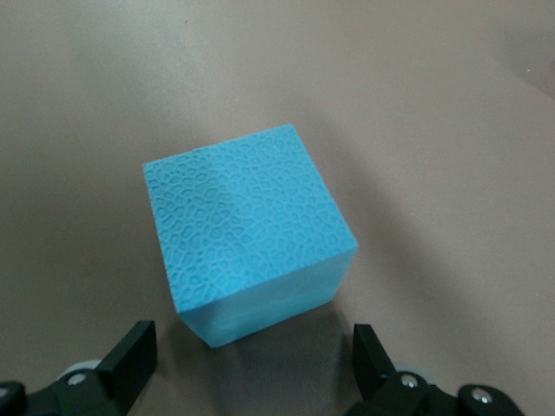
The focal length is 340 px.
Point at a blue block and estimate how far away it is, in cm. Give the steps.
Location: (258, 243)
Endpoints: (164, 259), (338, 211)
Apparent size = √((338 - 164)² + (259 - 211)²) = 180 px
Physical size ≈ 5.9 cm
Distance from the camera = focal length × physical size / apparent size = 340 × 5.9 / 180 = 11.1 cm
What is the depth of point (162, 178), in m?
0.120
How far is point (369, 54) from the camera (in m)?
0.259
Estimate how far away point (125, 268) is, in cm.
16.7
